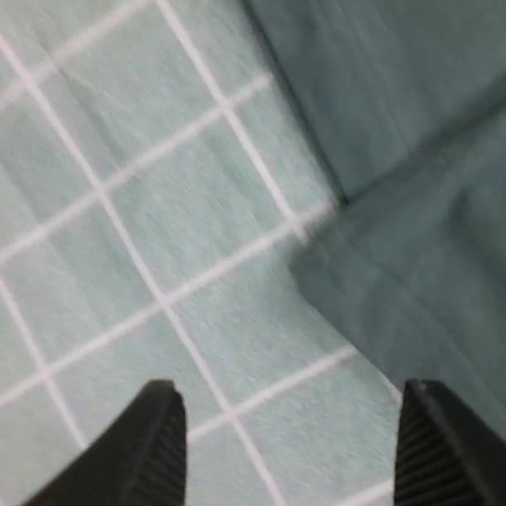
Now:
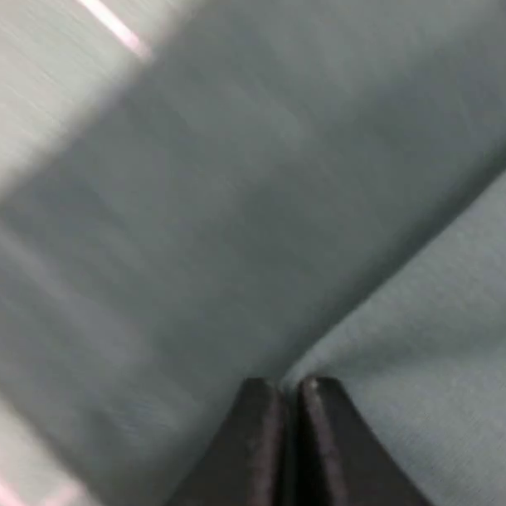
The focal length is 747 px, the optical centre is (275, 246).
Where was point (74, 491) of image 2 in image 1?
[265, 87]
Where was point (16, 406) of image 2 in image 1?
[239, 7]
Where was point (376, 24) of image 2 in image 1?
out of view
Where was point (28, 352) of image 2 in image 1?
out of view
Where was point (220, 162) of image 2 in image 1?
out of view
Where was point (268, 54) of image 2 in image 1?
out of view
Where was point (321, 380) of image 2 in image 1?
on the gripper
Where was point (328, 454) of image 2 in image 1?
on the gripper
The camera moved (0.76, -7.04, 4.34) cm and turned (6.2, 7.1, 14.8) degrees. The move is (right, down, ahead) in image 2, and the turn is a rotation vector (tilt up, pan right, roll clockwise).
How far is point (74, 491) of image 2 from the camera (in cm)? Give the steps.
Same point in image 1: (265, 87)
Lens distortion: small
Corrected for the turn = (265, 87) rotated by (-6.2, -7.1, -14.8) degrees = (144, 187)
Parallax in y = 187 − 491 = -304 px
Pixels from centre = 187 − 246 = -59 px
Depth = (focal length × move down − pixels from centre × move ahead) / parallax = (747 × (-7.04) − (-59) × 4.34) / (-304) = (-5258.88 − (-256.06)) / (-304) = -5002.82 / (-304) = 16.5 cm
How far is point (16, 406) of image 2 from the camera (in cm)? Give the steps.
Same point in image 1: (239, 7)
Lens distortion: small
Corrected for the turn = (239, 7) rotated by (-6.2, -7.1, -14.8) degrees = (99, 118)
Parallax in y = 118 − 406 = -288 px
Pixels from centre = 118 − 246 = -128 px
Depth = (focal length × move down − pixels from centre × move ahead) / parallax = (747 × (-7.04) − (-128) × 4.34) / (-288) = (-5258.88 − (-555.52)) / (-288) = -4703.36 / (-288) = 16.3 cm
